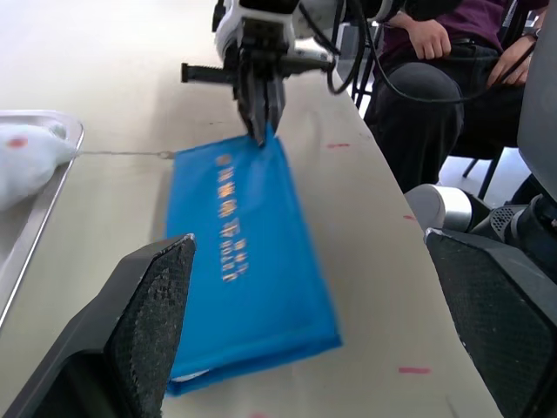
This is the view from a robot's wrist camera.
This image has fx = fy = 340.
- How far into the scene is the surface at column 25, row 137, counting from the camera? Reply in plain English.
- The camera is separated from the surface at column 25, row 137 by 22.7 centimetres.
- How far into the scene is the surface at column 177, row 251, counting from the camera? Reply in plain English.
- The camera is separated from the surface at column 177, row 251 by 8.7 centimetres.
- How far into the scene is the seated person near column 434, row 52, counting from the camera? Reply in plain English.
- The camera is separated from the seated person near column 434, row 52 by 83.9 centimetres.
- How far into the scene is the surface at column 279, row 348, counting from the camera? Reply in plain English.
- The camera is separated from the surface at column 279, row 348 by 14.7 centimetres.
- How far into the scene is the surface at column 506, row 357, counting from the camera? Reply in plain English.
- The camera is separated from the surface at column 506, row 357 by 6.7 centimetres.
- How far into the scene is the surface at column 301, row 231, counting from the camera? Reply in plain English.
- The camera is separated from the surface at column 301, row 231 by 18.7 centimetres.
